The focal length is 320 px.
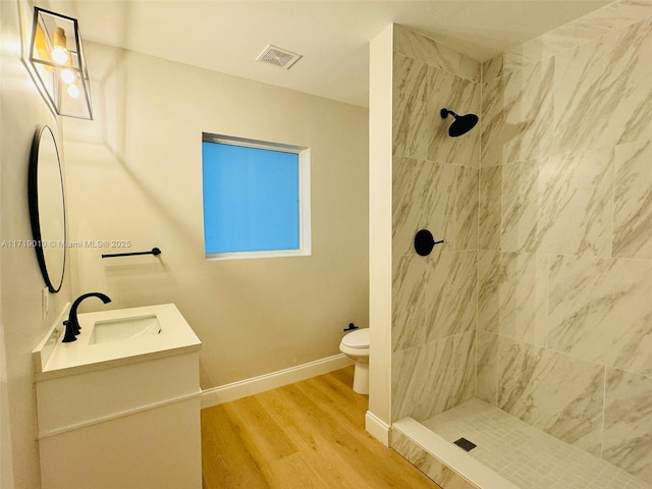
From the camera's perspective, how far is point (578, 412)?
1.82 meters

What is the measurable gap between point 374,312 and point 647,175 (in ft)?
5.12

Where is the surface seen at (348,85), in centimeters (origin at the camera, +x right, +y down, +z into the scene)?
(18, -128, 255)

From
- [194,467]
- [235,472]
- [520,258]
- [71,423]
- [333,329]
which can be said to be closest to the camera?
[71,423]

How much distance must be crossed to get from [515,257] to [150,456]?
90.8 inches

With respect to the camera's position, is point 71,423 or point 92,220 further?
point 92,220

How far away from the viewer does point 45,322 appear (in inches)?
51.5

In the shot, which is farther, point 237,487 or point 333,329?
point 333,329

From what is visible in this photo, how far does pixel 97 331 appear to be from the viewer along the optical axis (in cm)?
173

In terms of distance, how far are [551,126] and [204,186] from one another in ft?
7.71

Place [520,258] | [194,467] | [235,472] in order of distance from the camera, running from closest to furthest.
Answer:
[194,467]
[235,472]
[520,258]

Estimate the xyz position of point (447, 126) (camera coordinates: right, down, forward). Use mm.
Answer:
(790, -763, 2057)

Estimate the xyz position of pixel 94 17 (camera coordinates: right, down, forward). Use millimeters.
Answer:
(-1273, -1245, 1741)

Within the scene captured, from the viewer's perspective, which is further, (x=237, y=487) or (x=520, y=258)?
(x=520, y=258)

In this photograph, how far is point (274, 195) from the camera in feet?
8.98

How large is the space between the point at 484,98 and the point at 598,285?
1.41m

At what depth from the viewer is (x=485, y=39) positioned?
6.45ft

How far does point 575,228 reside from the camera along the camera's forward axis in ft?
5.96

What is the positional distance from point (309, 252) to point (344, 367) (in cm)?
117

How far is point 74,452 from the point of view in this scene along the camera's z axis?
1237 millimetres

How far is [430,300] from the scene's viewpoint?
2.06 metres

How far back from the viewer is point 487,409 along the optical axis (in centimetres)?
221

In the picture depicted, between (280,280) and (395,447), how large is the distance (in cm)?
143
